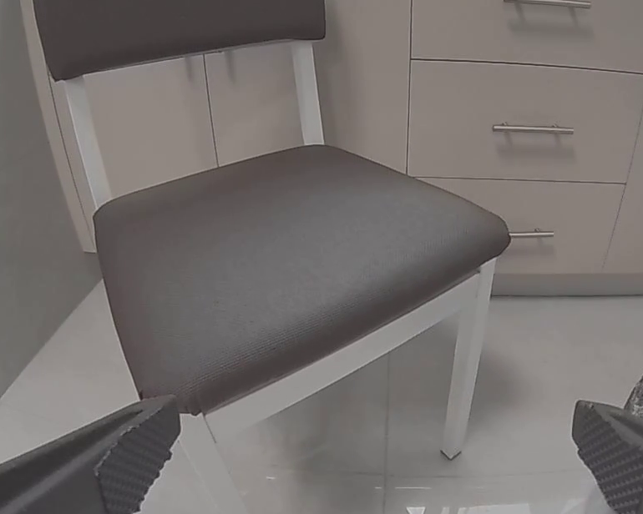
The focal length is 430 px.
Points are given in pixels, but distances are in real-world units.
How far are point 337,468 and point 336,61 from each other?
0.684 m

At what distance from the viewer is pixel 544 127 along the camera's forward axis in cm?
69.8

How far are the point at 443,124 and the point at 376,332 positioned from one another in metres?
0.492

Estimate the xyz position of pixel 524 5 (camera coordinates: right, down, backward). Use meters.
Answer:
(0.332, -0.410, -0.585)

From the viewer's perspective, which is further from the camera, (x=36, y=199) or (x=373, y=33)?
(x=36, y=199)

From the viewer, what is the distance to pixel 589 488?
584mm

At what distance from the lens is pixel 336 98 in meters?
0.737

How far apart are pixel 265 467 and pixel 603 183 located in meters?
0.811

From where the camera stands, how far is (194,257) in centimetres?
39.7

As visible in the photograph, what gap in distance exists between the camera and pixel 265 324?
0.314 metres

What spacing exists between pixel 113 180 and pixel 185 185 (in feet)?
1.509

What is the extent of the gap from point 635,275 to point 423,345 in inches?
22.31

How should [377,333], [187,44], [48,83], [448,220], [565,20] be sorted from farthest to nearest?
[48,83] > [565,20] > [187,44] > [448,220] > [377,333]

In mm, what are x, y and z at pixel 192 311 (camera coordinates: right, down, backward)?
(-99, 43, -331)

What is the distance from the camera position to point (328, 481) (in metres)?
0.661

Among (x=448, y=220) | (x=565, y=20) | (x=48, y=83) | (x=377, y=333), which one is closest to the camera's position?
(x=377, y=333)

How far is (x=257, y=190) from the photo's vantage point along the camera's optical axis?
518mm

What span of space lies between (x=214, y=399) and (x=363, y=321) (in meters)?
0.125

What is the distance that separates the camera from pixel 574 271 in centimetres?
86.3

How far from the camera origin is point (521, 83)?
26.08 inches

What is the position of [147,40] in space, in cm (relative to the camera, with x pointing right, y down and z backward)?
(-22.1, -25.9, -47.4)

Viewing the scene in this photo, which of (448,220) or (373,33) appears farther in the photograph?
(373,33)
